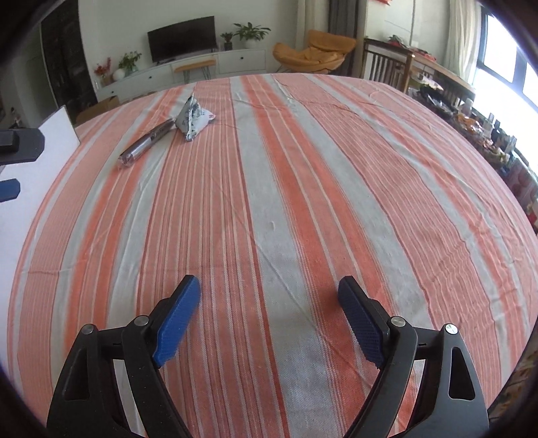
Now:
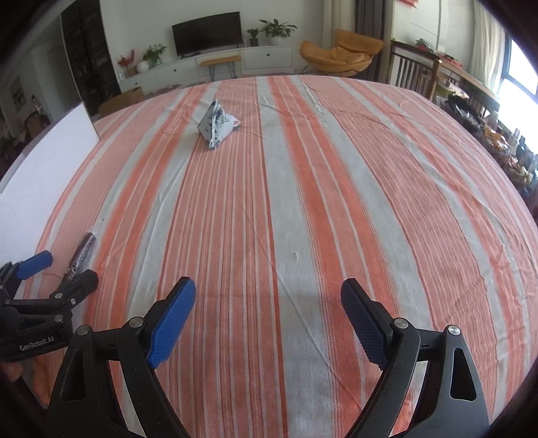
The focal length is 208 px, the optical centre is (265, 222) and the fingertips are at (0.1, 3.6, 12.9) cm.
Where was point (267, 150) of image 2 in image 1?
[241, 139]
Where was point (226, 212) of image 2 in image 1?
[204, 192]
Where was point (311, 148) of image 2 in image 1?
[283, 134]
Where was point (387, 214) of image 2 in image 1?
[359, 186]
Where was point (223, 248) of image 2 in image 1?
[202, 224]
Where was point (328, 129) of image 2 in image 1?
[299, 118]
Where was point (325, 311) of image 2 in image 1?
[306, 273]
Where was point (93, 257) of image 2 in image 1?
[77, 248]
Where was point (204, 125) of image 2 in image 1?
[181, 119]
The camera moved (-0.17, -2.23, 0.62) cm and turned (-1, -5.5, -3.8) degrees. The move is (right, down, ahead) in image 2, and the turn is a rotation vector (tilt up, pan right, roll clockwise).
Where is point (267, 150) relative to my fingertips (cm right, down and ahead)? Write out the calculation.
In image 1: (241, 139)
Lens distortion: too large to triangulate
Depth by eye ≈ 21.4 cm
Right of the camera ≈ 0.2 cm
Down from the camera ≈ -7.7 cm
From the fingertips = (right, down, depth) - fingertips = (0.2, -7.7, 21.4) - (0.1, 3.6, 12.9) = (0.1, -11.3, 8.5) cm
Would the fingertips close on that exact spot? no
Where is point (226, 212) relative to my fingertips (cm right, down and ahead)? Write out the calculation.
In image 1: (204, 192)
Lens distortion: small
Without the rotation = (204, 192) rotated by (1, 5.5, 3.8) degrees = (227, 186)
Disparity in y = 186 - 212 = -26 px
Pixels from centre = 186 - 222 = -36 px
Depth = (focal length · move down - pixels from centre · move ahead) / disparity = (208 · (-2.23) - (-36) · 0.62) / (-26) = (-463.84 - (-22.32)) / (-26) = -441.52 / (-26) = 17.0 cm
Right of the camera = (x - centre x) · depth / focal length = (226 - 265) · 17.0 / 208 = -3.2 cm
Down from the camera = (y - centre y) · depth / focal length = (212 - 222) · 17.0 / 208 = -0.8 cm
From the fingertips = (right, down, depth) - fingertips = (-3.2, -0.8, 17.0) - (0.1, 3.6, 12.9) = (-3.3, -4.4, 4.1) cm
Would the fingertips close on that exact spot? no
